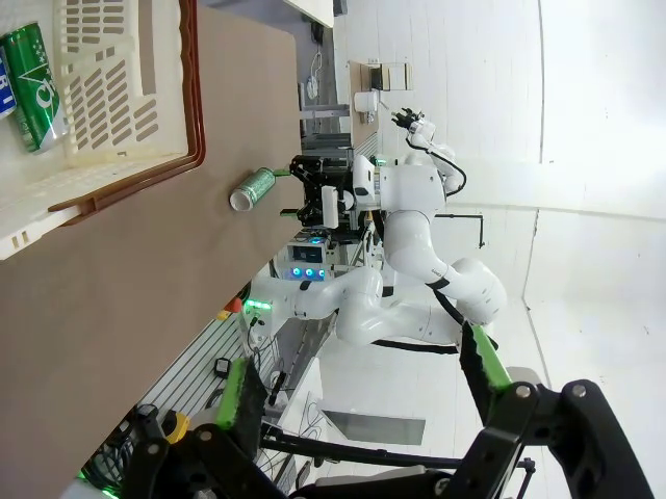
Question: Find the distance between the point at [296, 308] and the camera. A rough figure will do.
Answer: 42 in

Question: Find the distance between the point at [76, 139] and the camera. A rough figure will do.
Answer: 13 in

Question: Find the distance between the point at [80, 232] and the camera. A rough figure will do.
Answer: 15 in

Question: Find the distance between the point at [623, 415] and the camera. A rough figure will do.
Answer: 101 in

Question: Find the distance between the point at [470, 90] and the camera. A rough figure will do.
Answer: 156 in

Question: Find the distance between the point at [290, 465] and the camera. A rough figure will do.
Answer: 48 in

